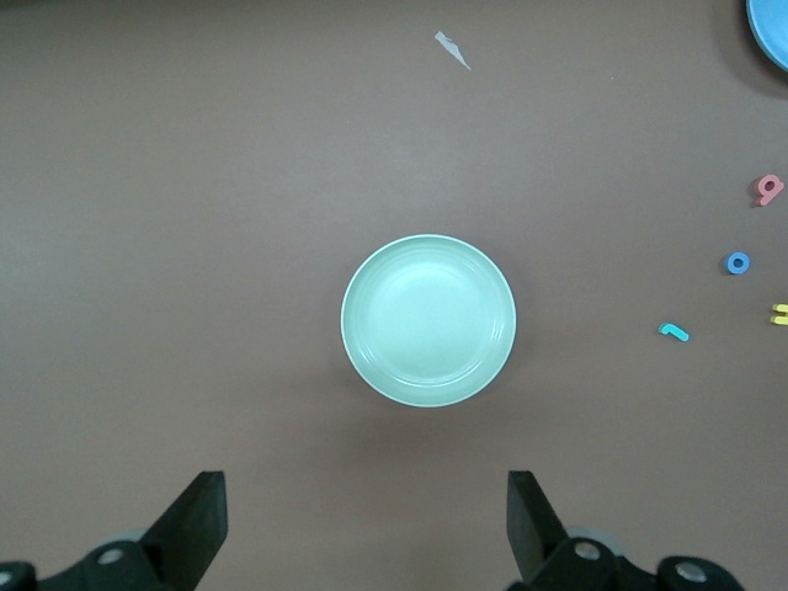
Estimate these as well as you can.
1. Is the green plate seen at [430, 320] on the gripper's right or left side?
right
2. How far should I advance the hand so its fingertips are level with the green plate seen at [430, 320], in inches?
15.7
